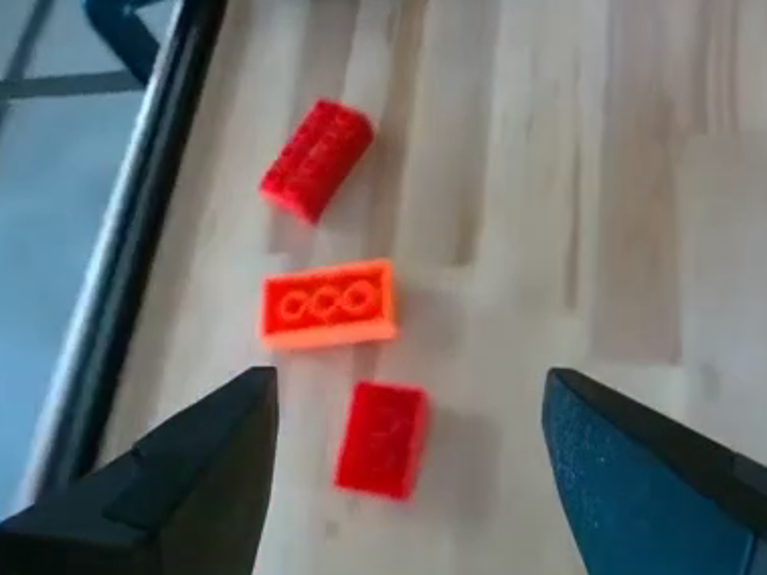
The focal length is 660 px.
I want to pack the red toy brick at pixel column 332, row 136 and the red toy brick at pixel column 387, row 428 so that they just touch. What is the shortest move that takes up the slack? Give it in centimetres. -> 9.9
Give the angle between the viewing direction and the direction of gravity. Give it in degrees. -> 27
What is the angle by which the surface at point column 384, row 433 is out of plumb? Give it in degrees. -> 83
